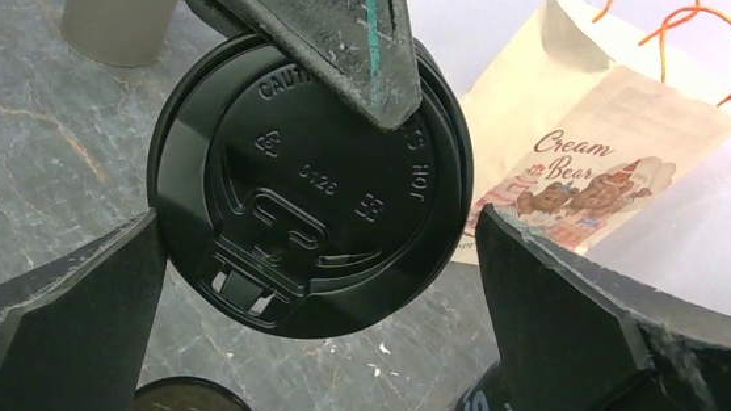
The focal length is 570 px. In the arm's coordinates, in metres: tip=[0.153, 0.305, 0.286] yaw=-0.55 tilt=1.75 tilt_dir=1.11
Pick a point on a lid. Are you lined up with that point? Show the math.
Lid: at (311, 202)
Spot straight below the gripper: (320, 221)
Error right in the picture ≈ -0.005 m
Error up in the picture ≈ 0.000 m
Picture right, in the arm's axes = (cos(yaw), sin(yaw)) = (cos(-0.55), sin(-0.55)) = (0.853, -0.523)
Picture up, in the arm's axes = (-sin(yaw), cos(yaw)) = (0.523, 0.853)
Move = error right · picture right + error up · picture up = -0.005 · (0.853, -0.523) + 0.000 · (0.523, 0.853) = (-0.004, 0.003) m
Target = tip + move = (0.153, 0.305) + (-0.004, 0.003) = (0.149, 0.308) m
Distance to move = √((-0.004)² + 0.003²) = 0.005 m
Lined up (within 0.02 m)? 0.005 < 0.02, so yes
